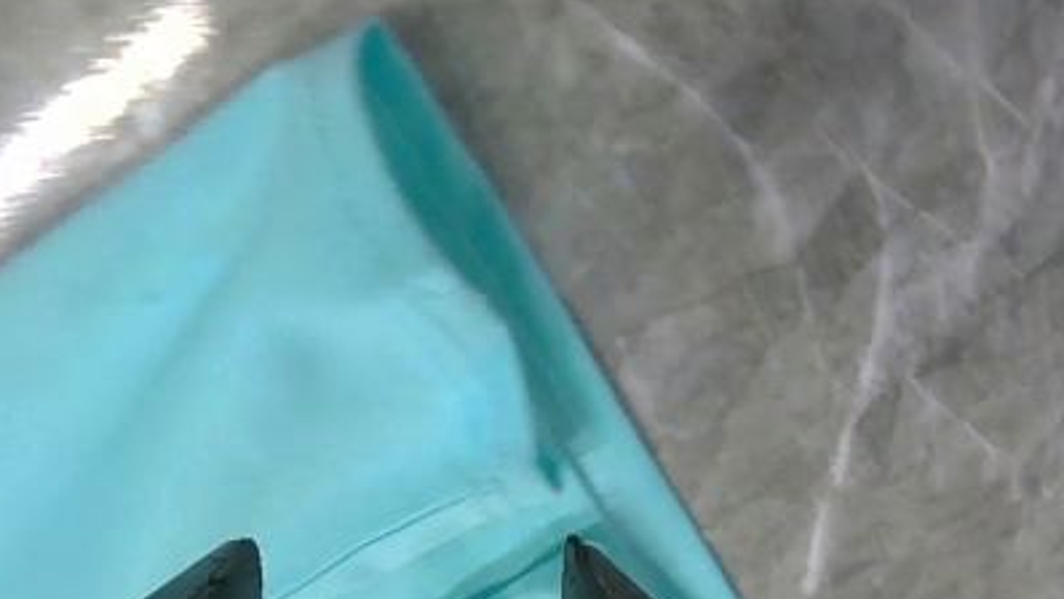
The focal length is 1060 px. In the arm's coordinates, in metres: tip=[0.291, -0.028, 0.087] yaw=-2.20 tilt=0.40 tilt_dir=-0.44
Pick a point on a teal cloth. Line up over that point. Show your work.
Teal cloth: pixel (295, 343)
Where the gripper would land: (450, 364)
Offset right in the image ≈ -0.033 m
Offset up in the image ≈ 0.002 m
Image right, in the arm's axes = (cos(yaw), sin(yaw)) = (cos(-2.20), sin(-2.20)) = (-0.589, -0.808)
Image up, in the arm's axes = (-sin(yaw), cos(yaw)) = (0.808, -0.589)
Move = offset right · image right + offset up · image up = -0.033 · (-0.589, -0.808) + 0.002 · (0.808, -0.589) = (0.021, 0.025) m
New position = tip + move = (0.291, -0.028) + (0.021, 0.025) = (0.312, -0.003) m
Length of the move = √(0.021² + 0.025²) = 0.033 m
Lined up before moving (within 0.02 m)? 0.033 ≥ 0.02, so no
